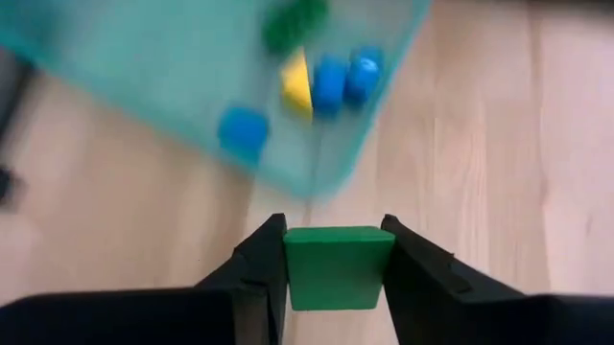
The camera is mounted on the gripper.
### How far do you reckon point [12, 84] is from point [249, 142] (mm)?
180 mm.

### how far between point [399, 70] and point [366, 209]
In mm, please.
123 mm.

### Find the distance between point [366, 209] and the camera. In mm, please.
230 mm.

